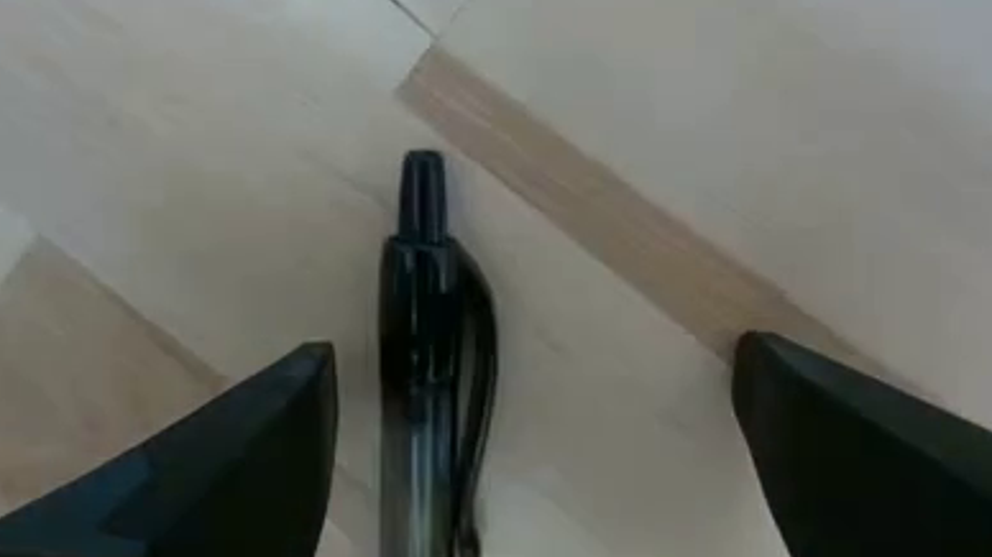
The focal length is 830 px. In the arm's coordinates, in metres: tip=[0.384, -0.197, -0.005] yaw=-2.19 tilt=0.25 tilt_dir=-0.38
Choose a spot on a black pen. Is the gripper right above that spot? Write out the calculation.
Black pen: at (430, 404)
Going straight down, the gripper lands at: (535, 377)
Gap right in the picture ~ -0.013 m
Gap up in the picture ~ -0.002 m
Picture right, in the arm's axes = (cos(yaw), sin(yaw)) = (cos(-2.19), sin(-2.19)) = (-0.580, -0.814)
Picture up, in the arm's axes = (-sin(yaw), cos(yaw)) = (0.814, -0.580)
Move = gap right * picture right + gap up * picture up = -0.013 * (-0.580, -0.814) + (-0.002) * (0.814, -0.580) = (0.006, 0.012) m
Goal = tip + move = (0.384, -0.197) + (0.006, 0.012) = (0.390, -0.185) m
Distance to move = sqrt(0.006**2 + 0.012**2) = 0.013 m
Lined up (within 0.02 m)? 0.013 < 0.02, so yes
